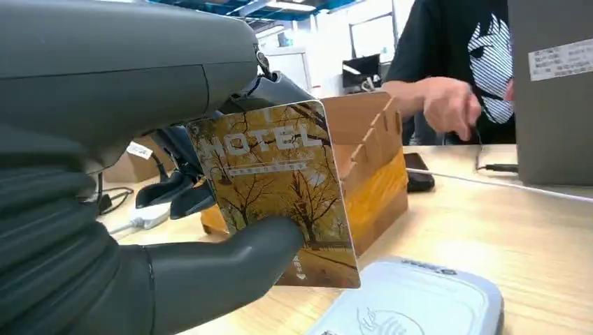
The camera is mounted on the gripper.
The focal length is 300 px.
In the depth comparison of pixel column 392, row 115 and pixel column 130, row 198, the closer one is pixel column 392, row 115.
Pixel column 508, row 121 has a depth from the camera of 24.5 inches.
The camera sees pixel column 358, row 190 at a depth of 10.5 inches.
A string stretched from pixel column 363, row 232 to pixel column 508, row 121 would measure 21.0 inches.
